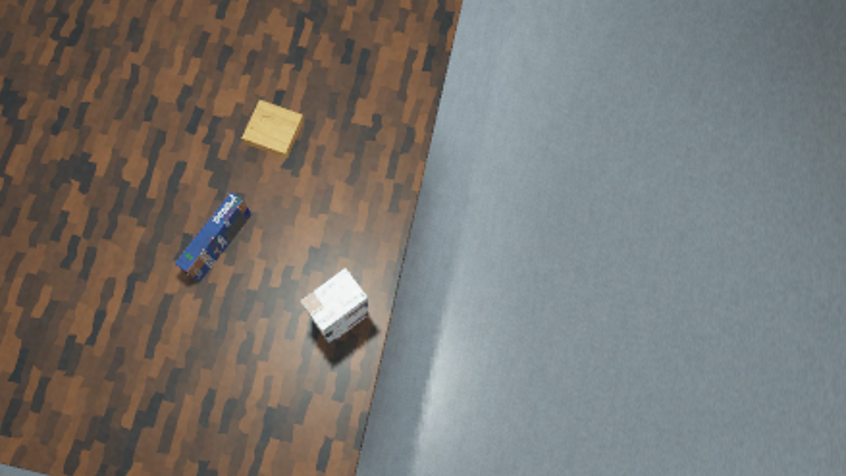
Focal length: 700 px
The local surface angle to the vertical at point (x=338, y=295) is 90 degrees.
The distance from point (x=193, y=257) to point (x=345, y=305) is 28.0 centimeters.
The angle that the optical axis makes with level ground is 75 degrees.
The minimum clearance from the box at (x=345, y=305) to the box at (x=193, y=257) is 19.2 centimeters.
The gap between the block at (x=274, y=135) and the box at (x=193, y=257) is 11.3 centimeters.
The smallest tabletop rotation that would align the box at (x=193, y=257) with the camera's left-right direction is 57 degrees.
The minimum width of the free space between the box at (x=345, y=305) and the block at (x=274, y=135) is 26.5 centimeters.
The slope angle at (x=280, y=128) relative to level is 2 degrees.
